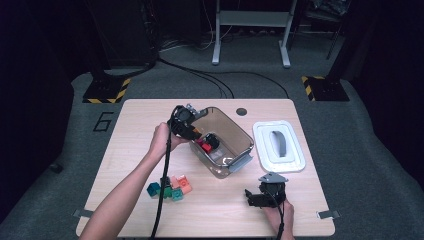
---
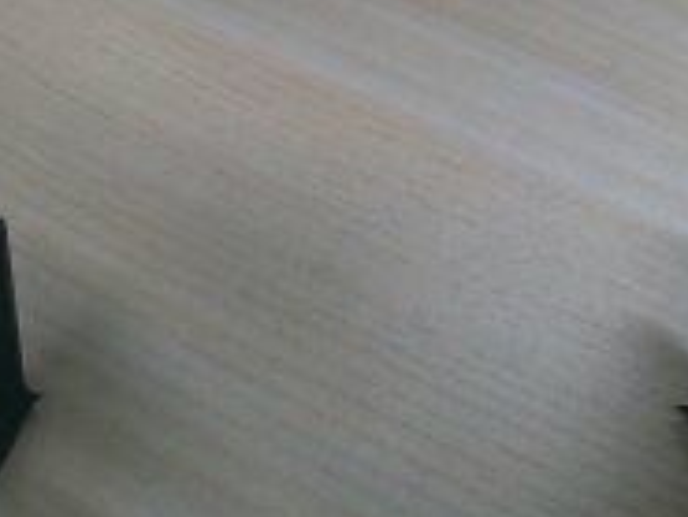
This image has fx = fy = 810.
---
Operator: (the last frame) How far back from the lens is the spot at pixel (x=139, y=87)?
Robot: about 11.8 cm
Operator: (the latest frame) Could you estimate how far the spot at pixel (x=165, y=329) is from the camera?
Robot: about 10.3 cm
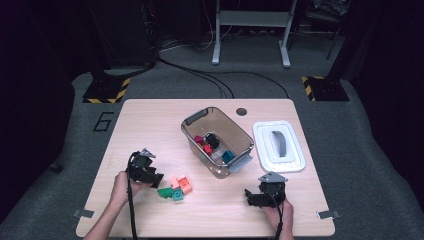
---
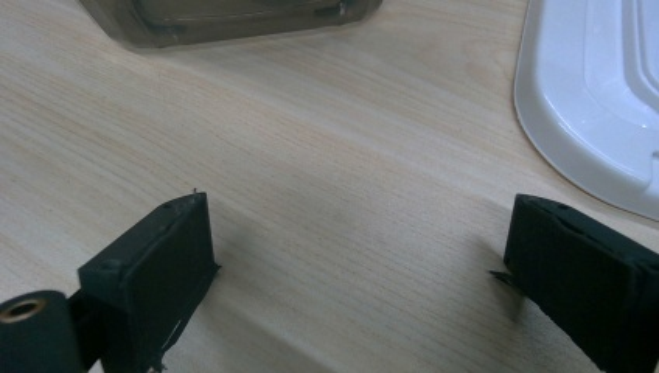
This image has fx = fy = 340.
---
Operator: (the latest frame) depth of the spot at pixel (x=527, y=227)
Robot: about 8.1 cm
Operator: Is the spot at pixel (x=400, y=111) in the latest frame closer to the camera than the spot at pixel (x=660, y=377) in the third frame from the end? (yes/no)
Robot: no
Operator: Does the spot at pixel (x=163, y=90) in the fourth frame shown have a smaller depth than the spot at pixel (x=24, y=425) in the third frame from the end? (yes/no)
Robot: no
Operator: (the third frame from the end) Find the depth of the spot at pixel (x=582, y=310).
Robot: about 10.8 cm
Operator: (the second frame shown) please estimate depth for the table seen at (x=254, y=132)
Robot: about 11.6 cm
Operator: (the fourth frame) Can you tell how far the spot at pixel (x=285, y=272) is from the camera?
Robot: about 9.9 cm
